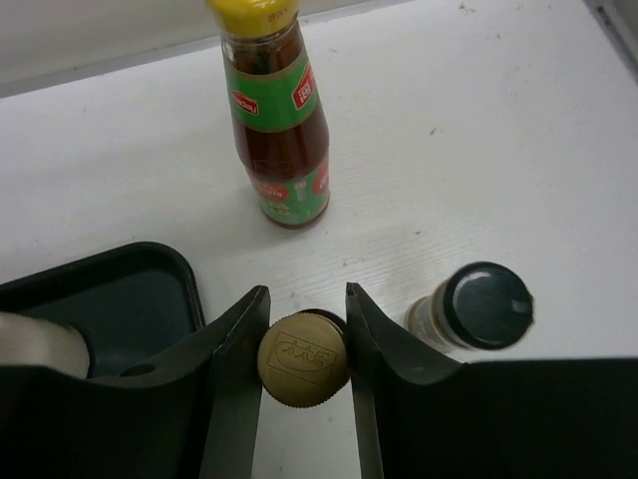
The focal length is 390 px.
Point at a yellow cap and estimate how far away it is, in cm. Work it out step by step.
Pixel: (237, 17)
Opposite edges: (215, 18), (293, 18)
Span in the image = 293 − 215 = 78 px
Actual span ≈ 2.7 cm
Depth = focal length × actual span / span in the image = 390 × 2.7 / 78 = 13.5 cm
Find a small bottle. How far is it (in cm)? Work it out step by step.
Pixel: (479, 309)
Opposite edges: (446, 280), (497, 350)
Span in the image = √((497 − 446)² + (350 − 280)²) = 87 px
Actual span ≈ 3.7 cm
Depth = focal length × actual span / span in the image = 390 × 3.7 / 87 = 16.6 cm
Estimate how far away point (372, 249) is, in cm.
29.6
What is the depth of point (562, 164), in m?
0.315
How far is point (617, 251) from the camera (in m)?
0.293
